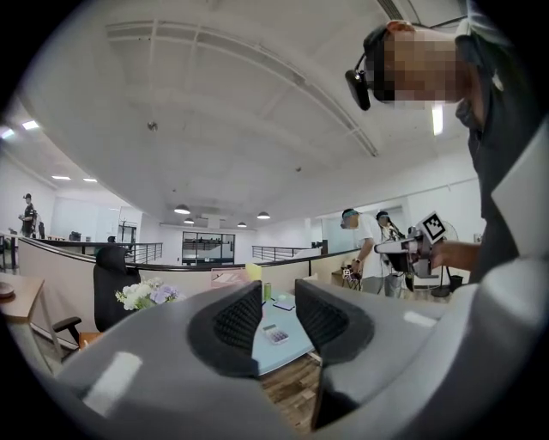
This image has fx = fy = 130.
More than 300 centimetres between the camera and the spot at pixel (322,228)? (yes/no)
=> Yes
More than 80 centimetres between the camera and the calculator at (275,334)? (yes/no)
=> No
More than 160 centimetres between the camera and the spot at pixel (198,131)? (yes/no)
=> Yes
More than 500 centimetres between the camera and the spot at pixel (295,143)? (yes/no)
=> No
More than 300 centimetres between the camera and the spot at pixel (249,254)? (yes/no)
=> Yes
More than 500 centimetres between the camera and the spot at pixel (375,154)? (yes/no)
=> No
